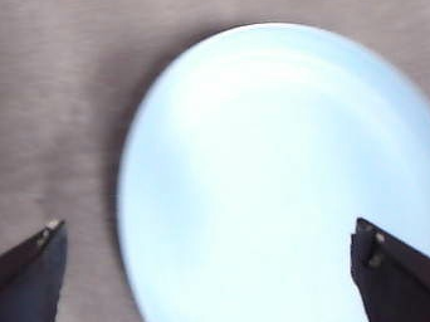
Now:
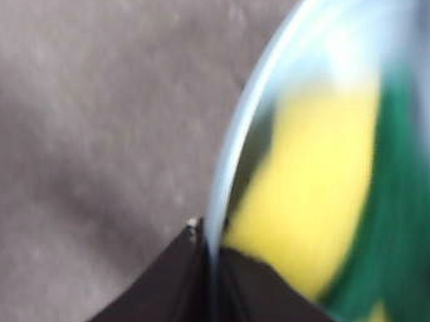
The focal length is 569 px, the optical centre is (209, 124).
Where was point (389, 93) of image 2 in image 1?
out of view
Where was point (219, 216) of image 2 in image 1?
moved
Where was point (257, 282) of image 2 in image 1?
on the gripper
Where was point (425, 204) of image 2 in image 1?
out of view
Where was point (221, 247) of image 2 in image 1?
on the gripper
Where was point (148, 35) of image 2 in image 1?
out of view
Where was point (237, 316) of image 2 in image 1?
on the gripper
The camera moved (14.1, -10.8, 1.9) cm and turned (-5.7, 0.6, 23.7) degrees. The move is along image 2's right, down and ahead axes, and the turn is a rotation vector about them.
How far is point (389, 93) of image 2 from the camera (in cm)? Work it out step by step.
In image 1: out of view, so can't triangulate
Depth ≈ 17.6 cm
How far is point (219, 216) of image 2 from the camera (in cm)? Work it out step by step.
In image 1: it moved, so can't triangulate
Depth ≈ 12.0 cm
